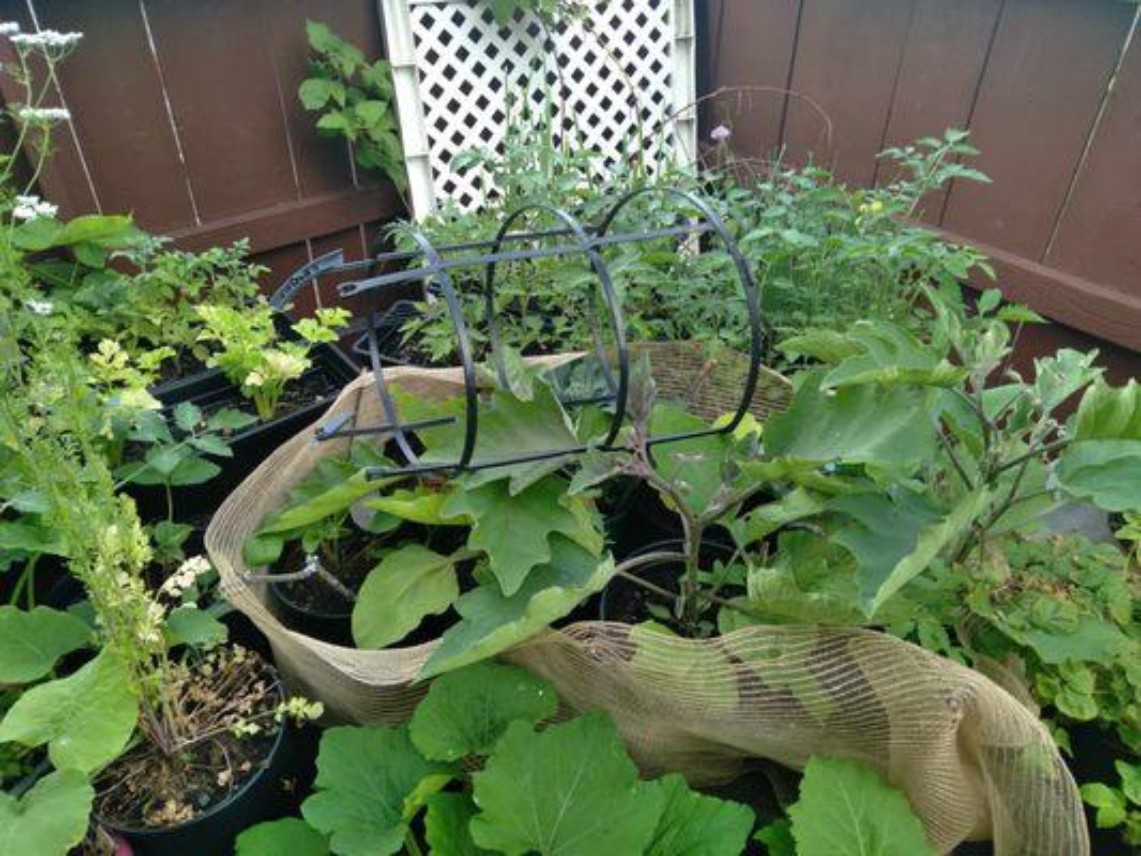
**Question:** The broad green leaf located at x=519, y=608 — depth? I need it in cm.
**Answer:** Approx. 113.1 cm.

